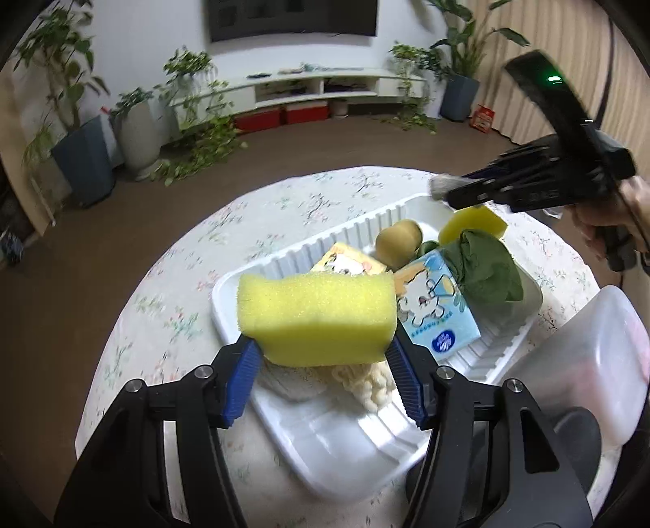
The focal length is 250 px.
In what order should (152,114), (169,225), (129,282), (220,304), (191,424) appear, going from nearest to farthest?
1. (191,424)
2. (220,304)
3. (129,282)
4. (169,225)
5. (152,114)

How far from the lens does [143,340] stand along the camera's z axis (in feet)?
0.60

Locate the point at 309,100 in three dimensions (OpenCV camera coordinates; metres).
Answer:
(-0.103, -1.189, 1.599)

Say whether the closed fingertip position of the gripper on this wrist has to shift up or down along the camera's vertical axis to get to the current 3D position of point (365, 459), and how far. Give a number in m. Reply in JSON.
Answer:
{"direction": "down", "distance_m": 0.103}

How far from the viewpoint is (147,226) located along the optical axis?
3.209 feet

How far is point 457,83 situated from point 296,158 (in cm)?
185.3

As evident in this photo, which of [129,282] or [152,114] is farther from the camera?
[152,114]

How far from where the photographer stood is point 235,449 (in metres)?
0.13

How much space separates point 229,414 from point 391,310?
0.07m

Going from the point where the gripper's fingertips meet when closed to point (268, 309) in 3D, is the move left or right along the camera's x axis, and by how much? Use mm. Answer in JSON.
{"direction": "left", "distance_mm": 21}

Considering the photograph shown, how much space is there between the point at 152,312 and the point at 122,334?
0.04 meters

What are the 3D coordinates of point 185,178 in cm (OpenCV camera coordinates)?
(-78.6, -46.2, 122.1)

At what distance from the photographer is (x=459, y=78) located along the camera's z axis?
5.434ft

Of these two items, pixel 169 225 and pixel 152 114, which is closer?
pixel 169 225

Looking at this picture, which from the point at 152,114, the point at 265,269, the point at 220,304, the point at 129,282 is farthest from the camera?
the point at 152,114

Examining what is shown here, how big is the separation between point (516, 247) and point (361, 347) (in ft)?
1.01

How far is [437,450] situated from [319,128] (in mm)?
1889

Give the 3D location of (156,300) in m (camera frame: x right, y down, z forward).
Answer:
(-0.169, 0.041, 0.212)

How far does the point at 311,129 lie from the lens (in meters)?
1.62

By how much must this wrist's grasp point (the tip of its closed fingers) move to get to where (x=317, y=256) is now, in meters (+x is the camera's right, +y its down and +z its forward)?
(-0.005, -0.038, 0.099)

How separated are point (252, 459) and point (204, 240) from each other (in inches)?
9.03

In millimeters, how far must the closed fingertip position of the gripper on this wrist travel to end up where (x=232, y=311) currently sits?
91

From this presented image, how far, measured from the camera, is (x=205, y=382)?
0.216 ft

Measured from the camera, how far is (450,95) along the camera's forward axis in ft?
6.01

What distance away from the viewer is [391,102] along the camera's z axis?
1962mm

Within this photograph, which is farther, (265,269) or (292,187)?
(292,187)

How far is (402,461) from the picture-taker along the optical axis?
0.11 m
